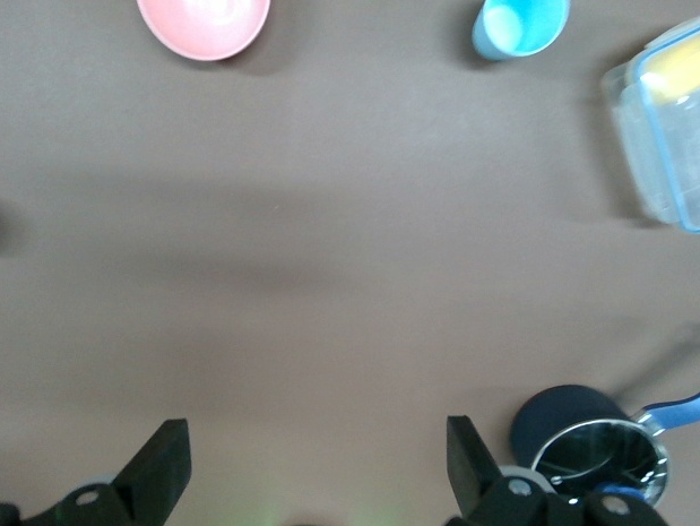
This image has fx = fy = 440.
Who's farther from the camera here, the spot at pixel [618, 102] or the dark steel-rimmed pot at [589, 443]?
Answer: the dark steel-rimmed pot at [589, 443]
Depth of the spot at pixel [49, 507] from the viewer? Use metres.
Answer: 0.666 metres
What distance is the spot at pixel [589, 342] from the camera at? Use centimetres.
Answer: 58.2 centimetres
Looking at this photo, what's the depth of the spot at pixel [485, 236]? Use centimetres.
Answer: 54.6 centimetres
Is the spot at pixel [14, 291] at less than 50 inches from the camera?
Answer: yep
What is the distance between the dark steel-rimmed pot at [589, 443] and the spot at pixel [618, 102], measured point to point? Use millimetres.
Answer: 430 millimetres
